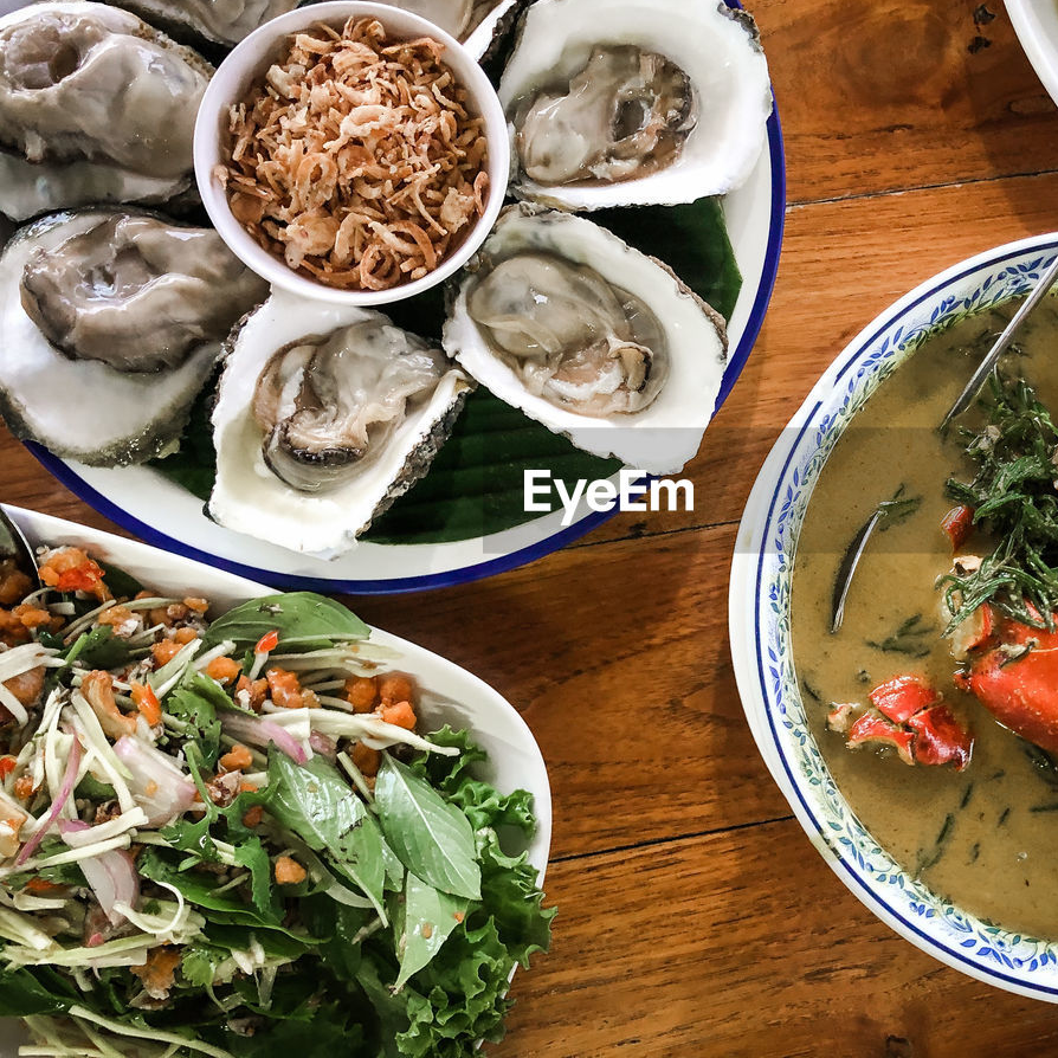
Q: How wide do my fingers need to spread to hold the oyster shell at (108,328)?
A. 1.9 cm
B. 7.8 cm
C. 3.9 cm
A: B.
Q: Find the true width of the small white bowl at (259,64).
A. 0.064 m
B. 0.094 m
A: B.
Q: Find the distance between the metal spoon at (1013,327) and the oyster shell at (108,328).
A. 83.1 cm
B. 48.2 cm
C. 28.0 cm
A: C.
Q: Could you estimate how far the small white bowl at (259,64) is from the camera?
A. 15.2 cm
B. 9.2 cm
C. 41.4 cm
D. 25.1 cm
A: C.
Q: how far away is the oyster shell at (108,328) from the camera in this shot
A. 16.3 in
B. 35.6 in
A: A.
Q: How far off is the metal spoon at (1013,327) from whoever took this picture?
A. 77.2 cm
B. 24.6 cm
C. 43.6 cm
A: C.
